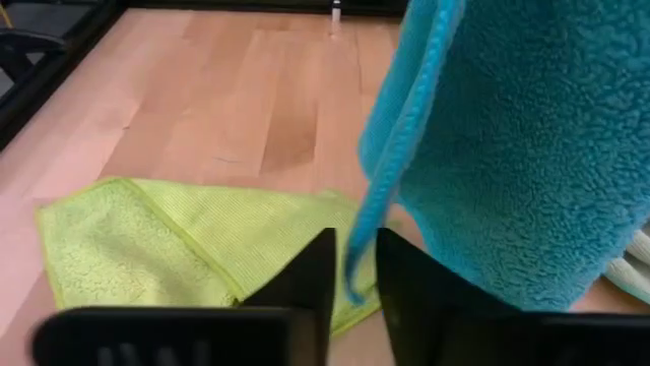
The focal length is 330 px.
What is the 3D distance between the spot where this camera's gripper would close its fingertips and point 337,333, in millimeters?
126

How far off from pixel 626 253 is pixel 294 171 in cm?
26.1

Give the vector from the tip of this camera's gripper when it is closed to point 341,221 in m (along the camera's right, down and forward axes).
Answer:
(0.000, 0.007, 0.134)

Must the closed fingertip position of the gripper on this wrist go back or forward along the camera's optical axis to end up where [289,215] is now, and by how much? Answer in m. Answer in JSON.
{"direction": "forward", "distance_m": 0.135}

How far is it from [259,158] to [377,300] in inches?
6.45

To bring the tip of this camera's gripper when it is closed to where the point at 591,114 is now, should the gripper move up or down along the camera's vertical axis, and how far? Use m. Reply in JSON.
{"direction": "up", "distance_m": 0.039}

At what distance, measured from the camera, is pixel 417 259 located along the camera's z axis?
0.259 ft

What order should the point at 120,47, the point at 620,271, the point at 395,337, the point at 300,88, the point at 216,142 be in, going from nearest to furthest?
the point at 395,337 < the point at 620,271 < the point at 216,142 < the point at 300,88 < the point at 120,47

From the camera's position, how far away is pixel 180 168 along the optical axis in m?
0.296

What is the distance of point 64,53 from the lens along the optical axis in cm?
37.3

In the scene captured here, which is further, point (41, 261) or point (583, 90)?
point (41, 261)

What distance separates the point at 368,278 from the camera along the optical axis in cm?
22.7

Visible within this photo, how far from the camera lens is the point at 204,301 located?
0.217 meters

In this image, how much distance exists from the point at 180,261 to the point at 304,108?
196 millimetres

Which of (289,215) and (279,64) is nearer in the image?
(289,215)

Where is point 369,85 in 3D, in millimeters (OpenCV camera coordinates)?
(47, -115, 378)

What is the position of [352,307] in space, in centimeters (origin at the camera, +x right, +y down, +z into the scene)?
(1.7, 8.0, 21.7)

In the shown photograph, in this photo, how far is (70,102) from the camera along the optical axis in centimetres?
34.8

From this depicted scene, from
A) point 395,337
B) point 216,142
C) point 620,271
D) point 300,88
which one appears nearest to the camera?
point 395,337

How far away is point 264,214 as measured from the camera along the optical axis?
0.817ft

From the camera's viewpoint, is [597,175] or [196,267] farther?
[196,267]

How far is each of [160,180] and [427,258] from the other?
0.266 m

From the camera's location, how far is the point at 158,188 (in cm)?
27.8

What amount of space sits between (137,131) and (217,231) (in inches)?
6.17

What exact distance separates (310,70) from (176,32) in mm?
204

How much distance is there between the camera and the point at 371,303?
222 mm

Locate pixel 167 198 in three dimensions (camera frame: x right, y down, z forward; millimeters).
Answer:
(-134, 10, 272)
